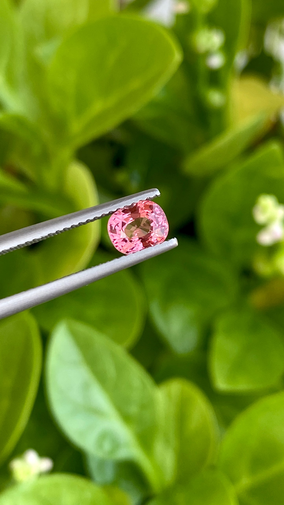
Of the two, the spot at (159, 278) and the spot at (112, 48), the one nearest the camera is the spot at (112, 48).
Of the two, the spot at (82, 118) and the small white flower bud @ (29, 466), the one nearest the camera is the small white flower bud @ (29, 466).
Of the two, the spot at (228, 9) and the green leaf @ (102, 397), the one nearest the camera is the green leaf @ (102, 397).
From the small white flower bud @ (29, 466) to the green leaf @ (102, 397) it is 1.9 cm.
